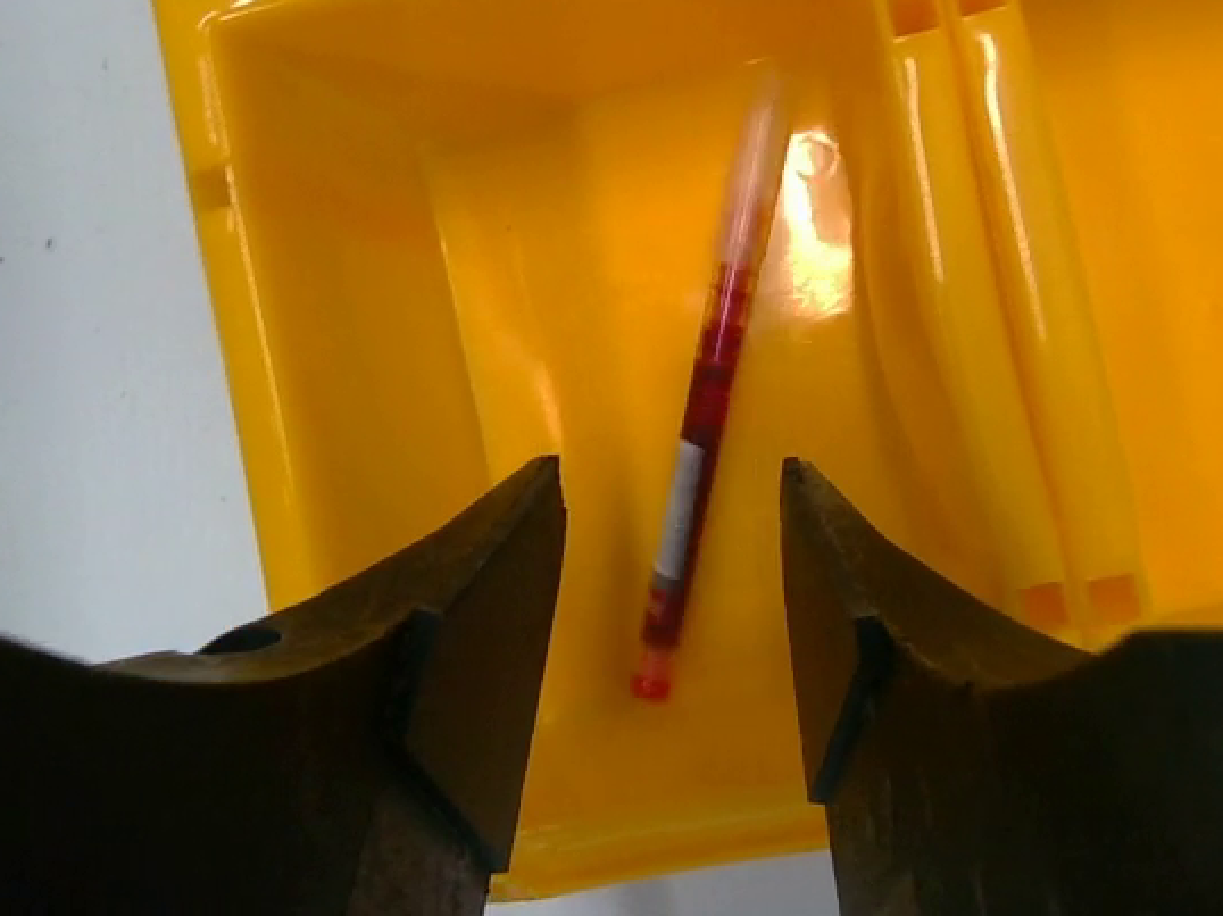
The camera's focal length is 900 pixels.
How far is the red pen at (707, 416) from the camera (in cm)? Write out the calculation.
Real size ≈ 13.9 cm
Edge pixels: (650, 699), (773, 93)
Size in pixels = √((773 − 650)² + (699 − 93)²) = 618 px
Distance from the camera = focal length × real size / size in pixels = 900 × 13.9 / 618 = 20.2 cm
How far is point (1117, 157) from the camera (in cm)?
19.3
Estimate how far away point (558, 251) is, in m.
0.21
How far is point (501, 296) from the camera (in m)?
0.21
